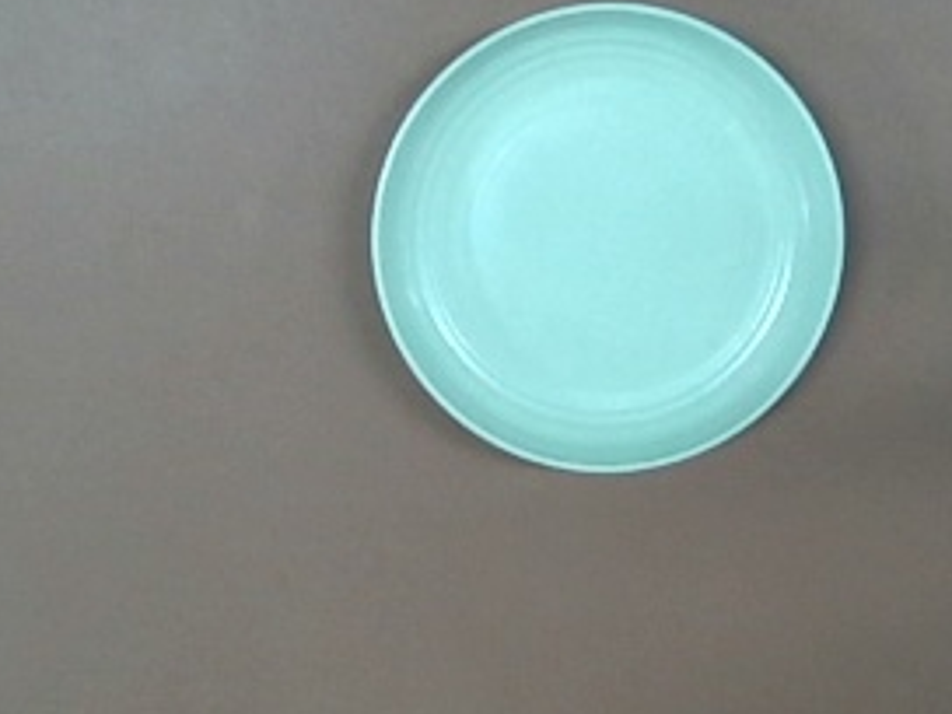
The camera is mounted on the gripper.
Input: the pale mint plate, width
(Unit: centimeters)
Output: 20.0 cm
Input: Estimate depth: the pale mint plate. (Unit: centimeters)
Output: 59.3 cm
